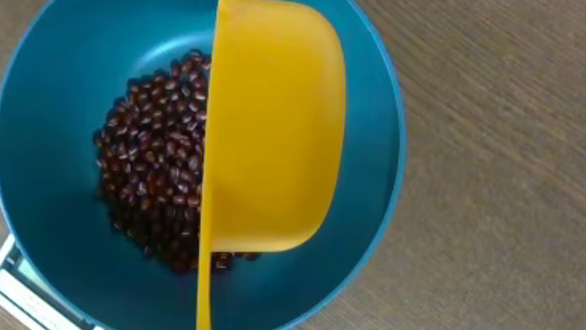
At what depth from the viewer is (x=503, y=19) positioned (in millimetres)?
319

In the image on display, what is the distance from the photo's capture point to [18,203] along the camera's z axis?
209 mm

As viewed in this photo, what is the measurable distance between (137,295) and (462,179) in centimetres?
19.2

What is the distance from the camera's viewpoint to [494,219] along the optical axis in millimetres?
309

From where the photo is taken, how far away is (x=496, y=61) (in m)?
0.317

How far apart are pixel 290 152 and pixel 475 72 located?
0.759ft

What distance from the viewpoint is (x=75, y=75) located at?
24.0cm

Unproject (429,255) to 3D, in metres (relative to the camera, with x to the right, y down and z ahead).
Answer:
(0.076, 0.052, 0.306)

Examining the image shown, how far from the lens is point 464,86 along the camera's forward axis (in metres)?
0.315

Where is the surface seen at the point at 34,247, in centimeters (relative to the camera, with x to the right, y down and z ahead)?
(-11.0, 3.5, 20.5)

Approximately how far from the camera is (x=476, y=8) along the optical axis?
12.55 inches

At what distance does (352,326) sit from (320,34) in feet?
0.723

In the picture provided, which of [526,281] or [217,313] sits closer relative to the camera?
[217,313]

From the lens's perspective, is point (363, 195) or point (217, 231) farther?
point (363, 195)

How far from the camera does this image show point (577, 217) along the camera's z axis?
31.0 centimetres

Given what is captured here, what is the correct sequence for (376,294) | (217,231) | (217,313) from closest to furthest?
(217,231), (217,313), (376,294)

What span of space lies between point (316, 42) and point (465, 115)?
0.215m
